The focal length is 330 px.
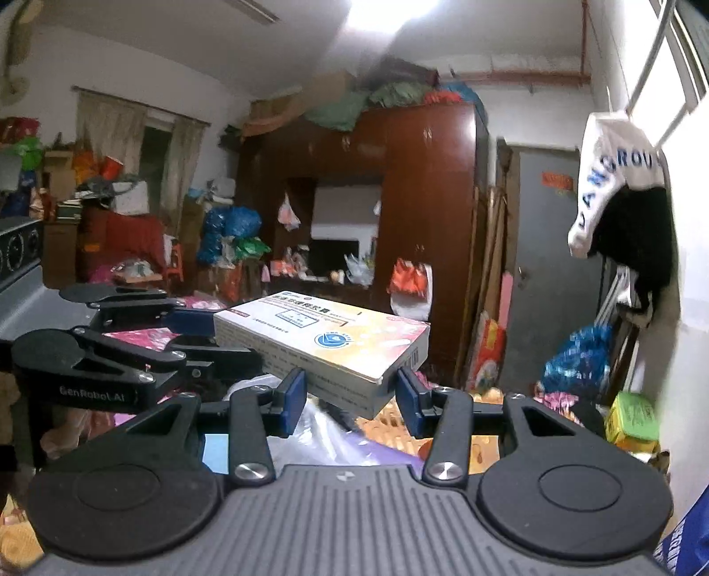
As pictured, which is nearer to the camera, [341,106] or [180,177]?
[341,106]

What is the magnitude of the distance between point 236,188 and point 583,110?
378.1 cm

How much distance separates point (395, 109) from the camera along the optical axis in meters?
2.50

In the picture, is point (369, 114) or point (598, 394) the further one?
point (369, 114)

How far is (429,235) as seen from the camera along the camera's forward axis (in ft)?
8.09

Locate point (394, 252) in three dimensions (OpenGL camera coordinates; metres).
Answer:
(0.340, 0.352, -2.631)

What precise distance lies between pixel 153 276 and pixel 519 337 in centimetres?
324.9

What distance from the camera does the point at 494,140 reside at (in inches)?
102.31

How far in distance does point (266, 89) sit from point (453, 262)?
132.42 inches

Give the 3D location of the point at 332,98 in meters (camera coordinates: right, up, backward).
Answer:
(-0.187, 1.937, -2.837)

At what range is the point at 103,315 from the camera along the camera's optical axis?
17.1 cm

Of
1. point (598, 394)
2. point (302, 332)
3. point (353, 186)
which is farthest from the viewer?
point (353, 186)

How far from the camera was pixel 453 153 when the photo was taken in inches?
90.70

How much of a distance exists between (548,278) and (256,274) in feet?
8.80

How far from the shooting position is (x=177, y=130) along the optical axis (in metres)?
3.17

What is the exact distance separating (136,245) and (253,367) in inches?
125.70

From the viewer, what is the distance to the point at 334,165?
2.87m

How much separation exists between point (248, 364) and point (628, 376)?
166.3cm

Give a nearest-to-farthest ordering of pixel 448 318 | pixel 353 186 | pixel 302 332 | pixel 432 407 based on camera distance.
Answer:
pixel 432 407, pixel 302 332, pixel 448 318, pixel 353 186

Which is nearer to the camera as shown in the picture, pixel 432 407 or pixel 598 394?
pixel 432 407

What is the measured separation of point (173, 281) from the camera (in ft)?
10.57

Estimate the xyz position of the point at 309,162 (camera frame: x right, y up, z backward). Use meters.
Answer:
(-0.414, 1.300, -3.026)

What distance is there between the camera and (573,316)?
7.175 ft
